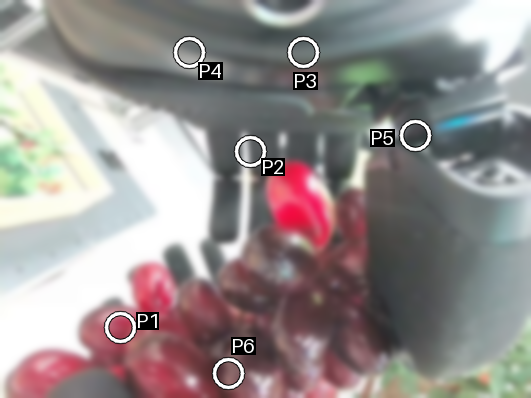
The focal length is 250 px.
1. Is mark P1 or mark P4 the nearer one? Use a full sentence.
From the camera's viewpoint, the closer of mark P1 and mark P4 is mark P4.
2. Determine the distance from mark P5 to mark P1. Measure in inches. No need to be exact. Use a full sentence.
In the real scene, mark P5 and mark P1 are separated by 4 in, point to point.
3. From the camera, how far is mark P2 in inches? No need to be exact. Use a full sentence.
In camera coordinates, mark P2 has a depth of 5 in.
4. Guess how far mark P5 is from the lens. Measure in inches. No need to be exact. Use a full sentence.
Mark P5 has a depth from the camera of 2 in.
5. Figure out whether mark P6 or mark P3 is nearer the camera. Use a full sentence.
Of mark P3 and mark P6, the one in front from the camera's view is mark P3.
